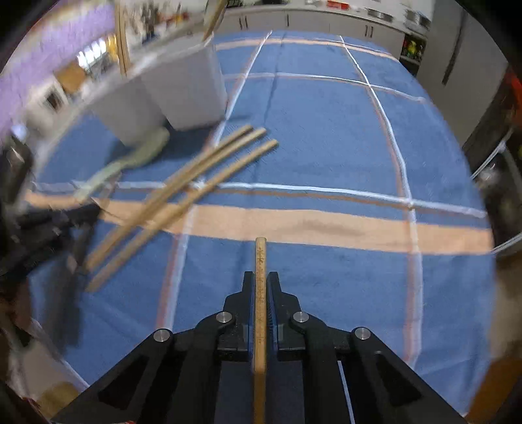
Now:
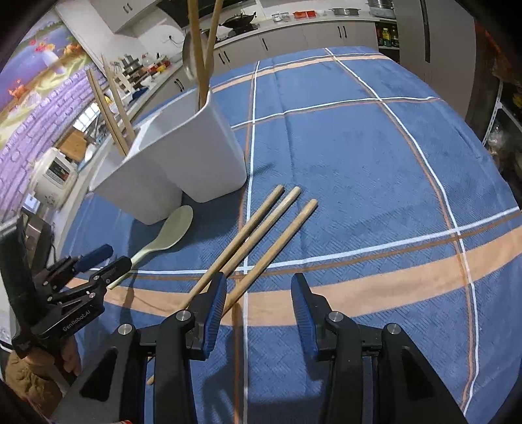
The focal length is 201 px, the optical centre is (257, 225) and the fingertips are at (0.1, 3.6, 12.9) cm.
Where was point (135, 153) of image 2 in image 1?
[135, 75]
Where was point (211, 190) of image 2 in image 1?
[189, 119]
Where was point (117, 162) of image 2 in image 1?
[117, 83]
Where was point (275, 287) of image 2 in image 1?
[220, 203]
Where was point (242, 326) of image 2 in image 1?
[181, 233]
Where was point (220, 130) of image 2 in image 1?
[210, 68]
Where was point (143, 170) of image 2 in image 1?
[136, 94]
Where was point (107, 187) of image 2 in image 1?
[102, 105]
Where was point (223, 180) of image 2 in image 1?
[201, 111]
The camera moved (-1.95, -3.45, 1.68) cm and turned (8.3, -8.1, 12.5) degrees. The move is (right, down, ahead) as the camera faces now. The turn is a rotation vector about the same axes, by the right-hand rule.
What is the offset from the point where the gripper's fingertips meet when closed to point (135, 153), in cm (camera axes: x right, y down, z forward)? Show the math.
In image 1: (135, 75)
Lens distortion: too large to triangulate
Depth by eye ~ 12.8 cm
Right of the camera ~ -9.5 cm
Down from the camera ~ -5.6 cm
Offset = (right, down, depth) - fingertips = (-9.5, -5.6, 12.8) - (0.1, 3.6, 12.9) = (-9.6, -9.2, -0.1) cm
Between the fingers? no
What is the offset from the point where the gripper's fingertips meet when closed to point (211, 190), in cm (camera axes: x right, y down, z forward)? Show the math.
In image 1: (189, 119)
Lens distortion: too large to triangulate
Depth by eye ~ 18.6 cm
Right of the camera ~ -4.4 cm
Down from the camera ~ -3.4 cm
Offset = (right, down, depth) - fingertips = (-4.4, -3.4, 18.6) - (0.1, 3.6, 12.9) = (-4.5, -7.0, 5.7) cm
Between the fingers? no
